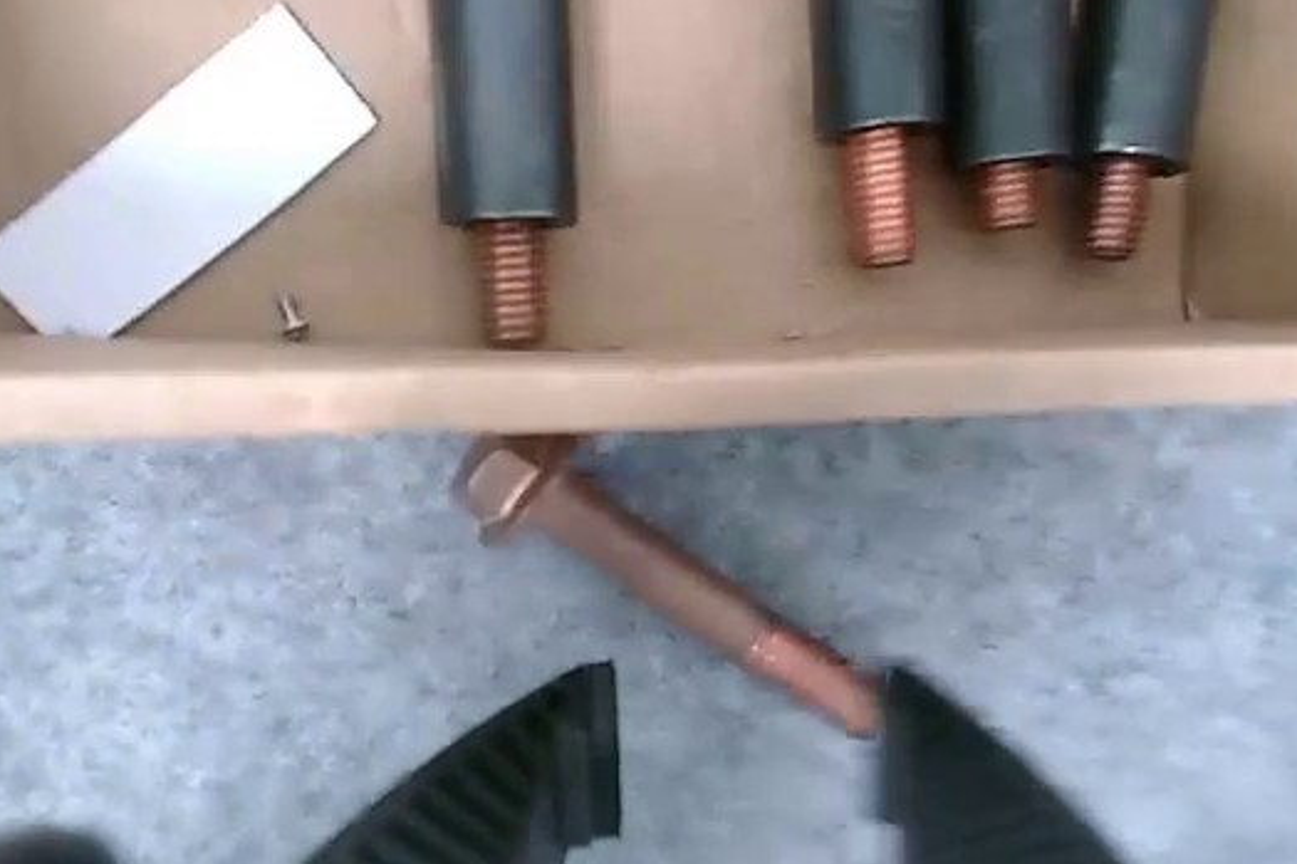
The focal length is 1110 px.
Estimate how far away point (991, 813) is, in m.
0.106
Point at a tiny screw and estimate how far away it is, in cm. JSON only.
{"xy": [295, 313], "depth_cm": 14.8}
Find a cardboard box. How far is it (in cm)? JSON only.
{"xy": [689, 382], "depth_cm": 9.6}
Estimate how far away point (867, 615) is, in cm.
17.7
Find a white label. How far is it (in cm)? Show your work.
Location: (176, 169)
Edge pixels: (22, 316), (334, 60)
Span in the image = sqrt((334 - 22)**2 + (316 - 60)**2) = 404 px
Physical span ~ 5.1 cm
Distance from the camera = focal length * physical span / span in the image = 1110 * 5.1 / 404 = 14.0 cm
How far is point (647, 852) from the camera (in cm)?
17.3
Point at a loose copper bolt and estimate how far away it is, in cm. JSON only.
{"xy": [667, 585], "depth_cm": 15.7}
